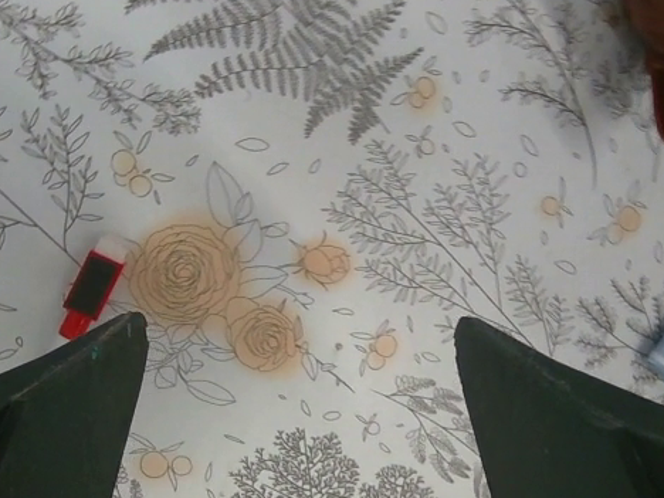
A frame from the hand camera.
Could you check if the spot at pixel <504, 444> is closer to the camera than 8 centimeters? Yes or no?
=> No.
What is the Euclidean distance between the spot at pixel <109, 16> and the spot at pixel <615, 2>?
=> I get 21.5 centimeters.
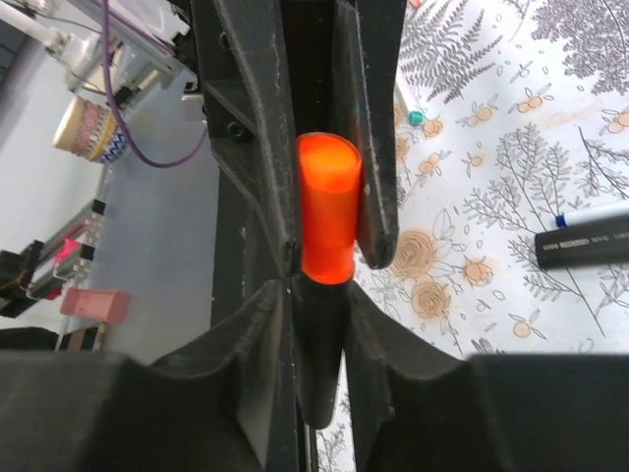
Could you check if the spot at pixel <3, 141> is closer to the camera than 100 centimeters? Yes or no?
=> No.
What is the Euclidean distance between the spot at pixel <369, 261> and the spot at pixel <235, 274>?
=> I get 36.0 centimeters.
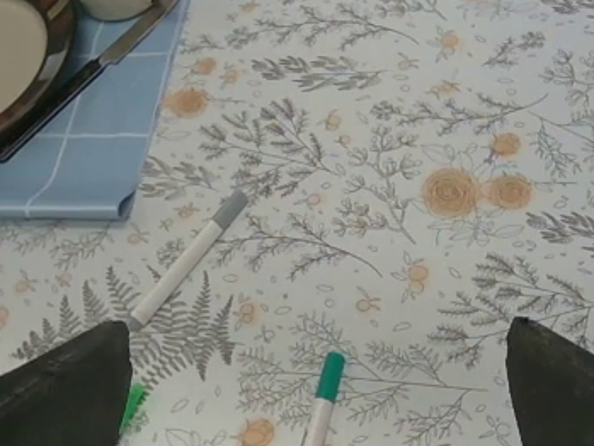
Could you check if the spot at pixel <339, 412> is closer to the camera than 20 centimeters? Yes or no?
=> No.
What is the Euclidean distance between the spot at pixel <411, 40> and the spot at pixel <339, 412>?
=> I get 30.1 centimeters.
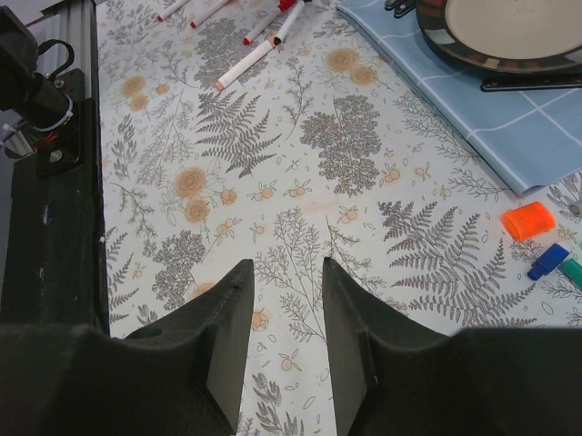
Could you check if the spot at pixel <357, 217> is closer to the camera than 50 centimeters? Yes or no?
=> Yes.
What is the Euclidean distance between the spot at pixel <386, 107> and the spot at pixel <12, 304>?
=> I get 47.8 centimeters.
